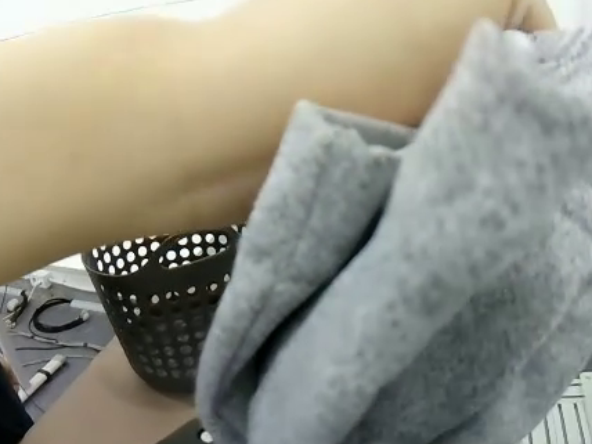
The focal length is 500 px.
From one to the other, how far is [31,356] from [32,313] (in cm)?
37.9

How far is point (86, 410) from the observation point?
1.896 feet

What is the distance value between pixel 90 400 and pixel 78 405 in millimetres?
19

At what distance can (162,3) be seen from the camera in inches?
64.93

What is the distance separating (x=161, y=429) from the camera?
0.551 meters

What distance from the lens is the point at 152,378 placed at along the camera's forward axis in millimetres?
602

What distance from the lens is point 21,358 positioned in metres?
1.950

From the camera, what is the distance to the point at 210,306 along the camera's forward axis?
576 mm

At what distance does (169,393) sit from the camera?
61.1 cm

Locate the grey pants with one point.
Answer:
[454,280]

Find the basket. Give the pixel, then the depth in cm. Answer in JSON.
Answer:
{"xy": [163, 309], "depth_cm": 54.4}

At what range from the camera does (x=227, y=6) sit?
1.613 metres

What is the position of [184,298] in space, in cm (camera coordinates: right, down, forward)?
(-12.4, 8.6, 54.9)

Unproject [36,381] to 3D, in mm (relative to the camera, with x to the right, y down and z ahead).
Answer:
(-1049, 669, 1795)

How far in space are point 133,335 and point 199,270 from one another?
0.121 meters
